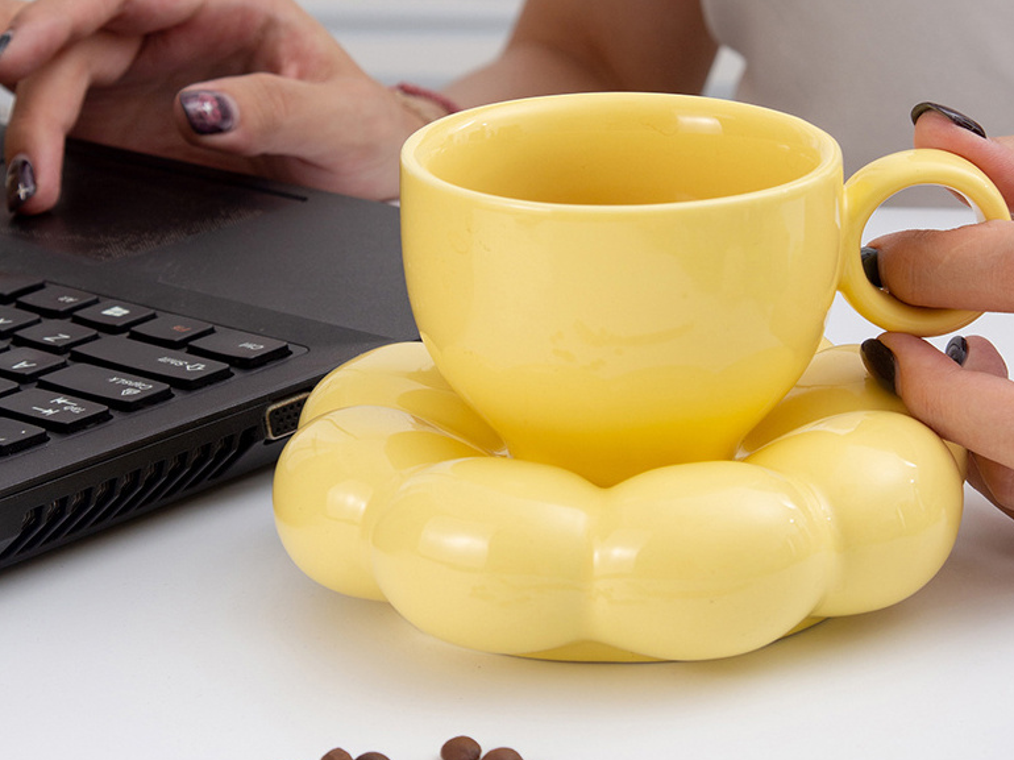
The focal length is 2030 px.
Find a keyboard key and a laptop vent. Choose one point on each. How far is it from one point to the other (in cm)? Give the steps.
Keyboard key: at (153, 362), depth ≈ 47.6 cm
Laptop vent: at (127, 495), depth ≈ 44.4 cm
Offset across the image ≈ 2.9 cm
Depth offset = 47.6 − 44.4 = 3.2 cm
Total distance = √(offset across the image² + depth offset²) = √(2.9² + 3.2²) = 4.3 cm
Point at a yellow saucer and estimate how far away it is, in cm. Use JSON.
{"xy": [627, 538], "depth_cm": 37.4}
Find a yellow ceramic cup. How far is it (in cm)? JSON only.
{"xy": [639, 268], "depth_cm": 37.6}
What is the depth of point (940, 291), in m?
0.419
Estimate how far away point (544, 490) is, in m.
0.383
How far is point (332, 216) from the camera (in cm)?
62.8
